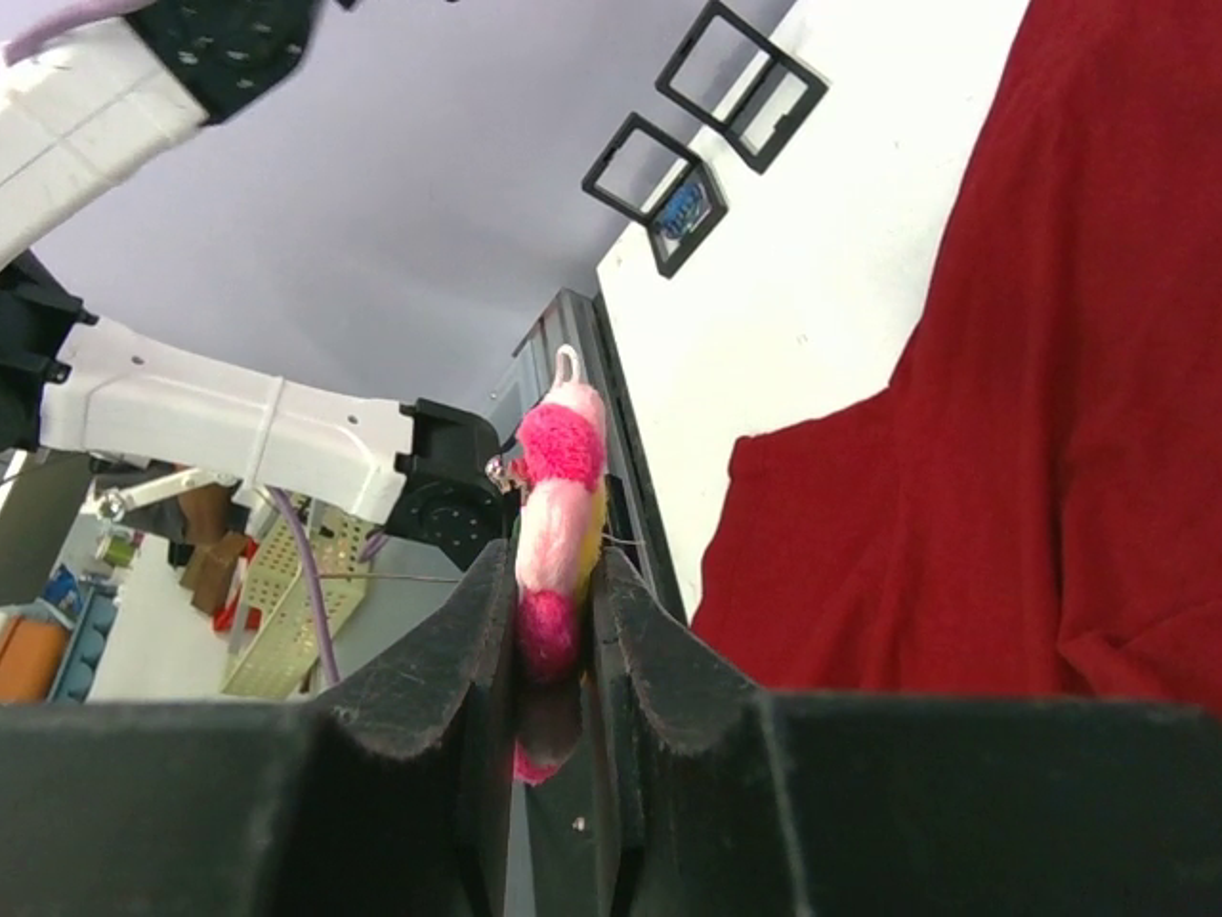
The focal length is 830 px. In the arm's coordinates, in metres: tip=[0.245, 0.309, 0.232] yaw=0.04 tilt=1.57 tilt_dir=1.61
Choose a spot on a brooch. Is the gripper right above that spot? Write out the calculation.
Brooch: at (554, 518)
Where the gripper would land: (1152, 785)
Gap right in the picture: about 0.024 m, after correcting for the viewing angle (in raw pixels, the point is left of the landing spot)
Gap up in the picture: about -0.011 m, after correcting for the viewing angle (in raw pixels, the point is above the landing spot)
Picture right, in the arm's axes = (cos(yaw), sin(yaw)) = (cos(0.04), sin(0.04)) = (0.999, 0.040)
Picture up, in the arm's axes = (-sin(yaw), cos(yaw)) = (-0.040, 0.999)
Move = gap right * picture right + gap up * picture up = 0.024 * (0.999, 0.040) + (-0.011) * (-0.040, 0.999) = (0.024, -0.010) m
Goal = tip + move = (0.245, 0.309) + (0.024, -0.010) = (0.269, 0.299) m
Distance to move = sqrt(0.024^2 + (-0.010)^2) = 0.026 m
Lined up (within 0.02 m)? 0.026 >= 0.02, so no
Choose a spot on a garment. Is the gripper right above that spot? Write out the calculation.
Garment: at (1142, 383)
Where the gripper would land: (1152, 785)
Gap right in the picture: about 0.053 m
Gap up in the picture: about 0.126 m
Picture right, in the arm's axes = (cos(yaw), sin(yaw)) = (cos(0.04), sin(0.04)) = (0.999, 0.040)
Picture up, in the arm's axes = (-sin(yaw), cos(yaw)) = (-0.040, 0.999)
Move = gap right * picture right + gap up * picture up = 0.053 * (0.999, 0.040) + 0.126 * (-0.040, 0.999) = (0.048, 0.128) m
Goal = tip + move = (0.245, 0.309) + (0.048, 0.128) = (0.293, 0.437) m
Distance to move = sqrt(0.048^2 + 0.128^2) = 0.137 m
Lined up (within 0.02 m)? 0.137 >= 0.02, so no
